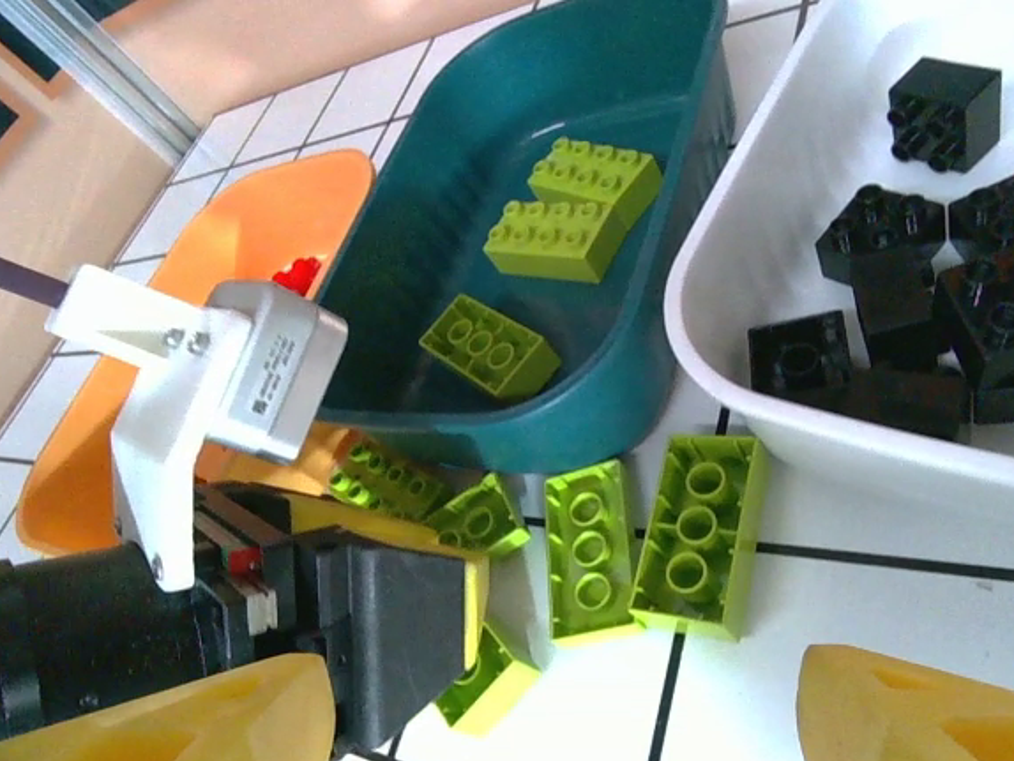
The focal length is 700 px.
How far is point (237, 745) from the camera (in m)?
0.068
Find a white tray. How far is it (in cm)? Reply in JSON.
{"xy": [818, 133], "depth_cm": 26.7}
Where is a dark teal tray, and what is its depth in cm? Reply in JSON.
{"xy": [606, 71], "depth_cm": 36.5}
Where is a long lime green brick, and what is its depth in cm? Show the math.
Position in the image: (700, 539)
Edges: (650, 522), (756, 541)
Size in the image = √((756 - 650)² + (541 - 522)²) = 108 px
Physical size ≈ 3.4 cm
Distance from the camera = focal length × physical size / size in the image = 700 × 3.4 / 108 = 22.0 cm
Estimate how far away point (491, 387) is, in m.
0.306
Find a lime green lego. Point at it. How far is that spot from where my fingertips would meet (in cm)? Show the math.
Where the fingertips would meet: at (560, 688), depth ≈ 9.3 cm
Lime green lego: at (587, 512), depth ≈ 26.2 cm
Forward = object depth - fingertip depth = 26.2 - 9.3 = 16.9 cm
Right of the fingertips ≈ 1.4 cm
Down from the fingertips ≈ -0.4 cm
Total distance = √(forward² + right² + down²) = √(16.9² + 1.4² + (-0.4)²) = 17.0 cm
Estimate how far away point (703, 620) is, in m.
0.217
